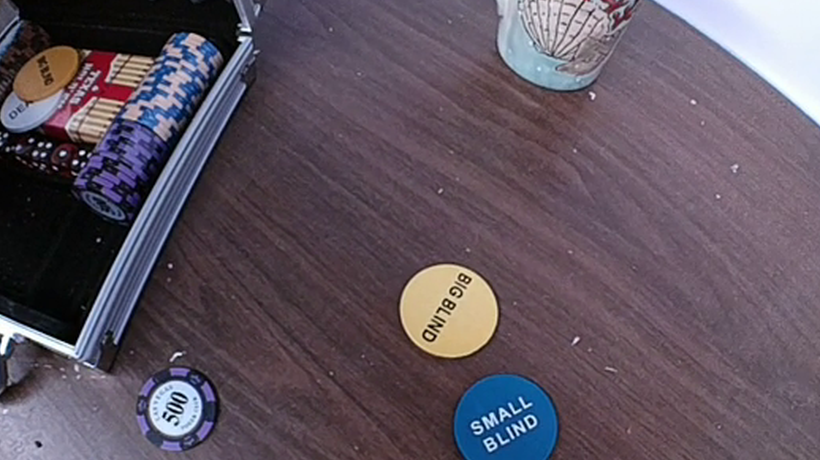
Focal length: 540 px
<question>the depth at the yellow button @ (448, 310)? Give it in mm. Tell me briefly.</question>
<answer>It's 254 mm away.</answer>
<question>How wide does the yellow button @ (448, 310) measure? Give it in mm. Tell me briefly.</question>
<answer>Somewhere near 48 mm.</answer>
